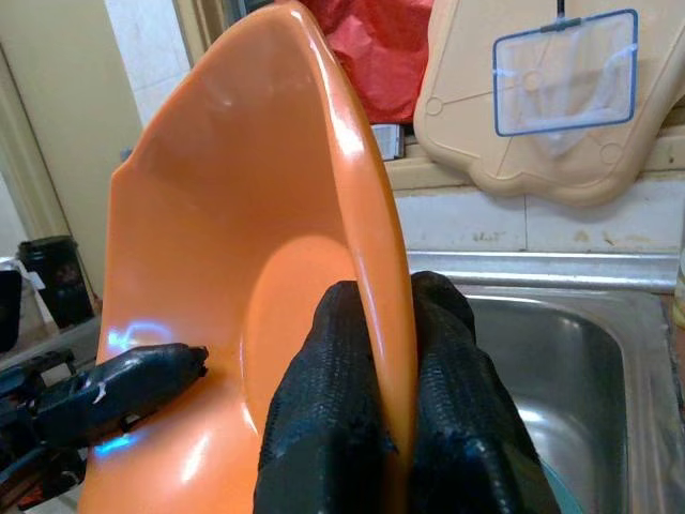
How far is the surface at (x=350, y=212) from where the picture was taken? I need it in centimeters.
7.2 centimeters, roughly.

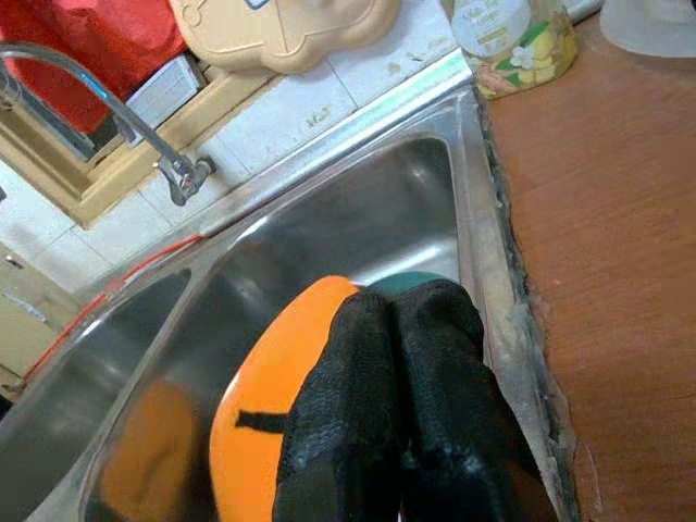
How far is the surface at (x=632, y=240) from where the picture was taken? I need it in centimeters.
19.5 centimeters, roughly.

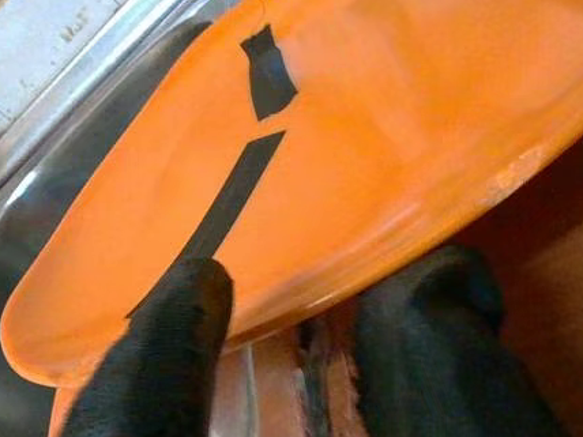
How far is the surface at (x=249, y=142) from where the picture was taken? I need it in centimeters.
19.9 centimeters, roughly.

